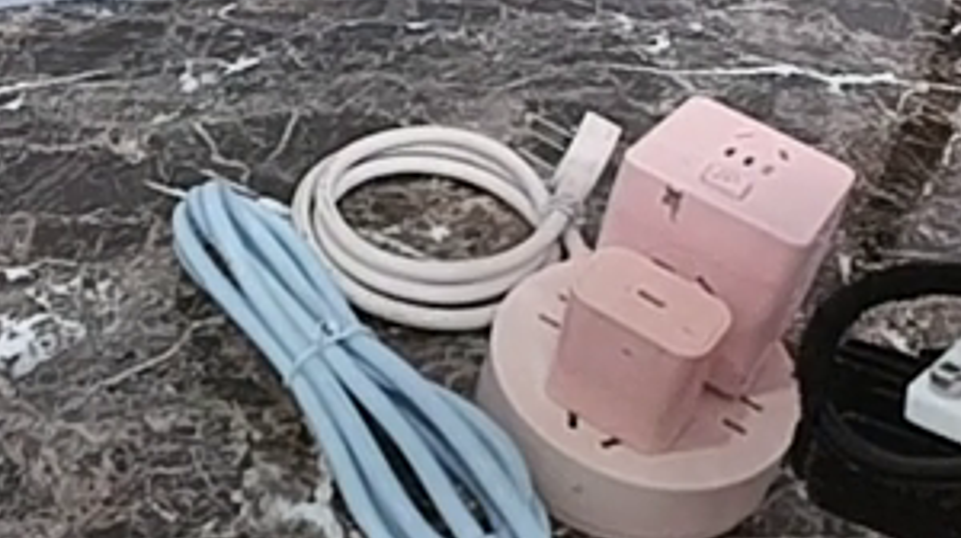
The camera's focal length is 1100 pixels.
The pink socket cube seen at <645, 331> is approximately 41mm in width.
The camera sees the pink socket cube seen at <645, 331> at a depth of 282mm.
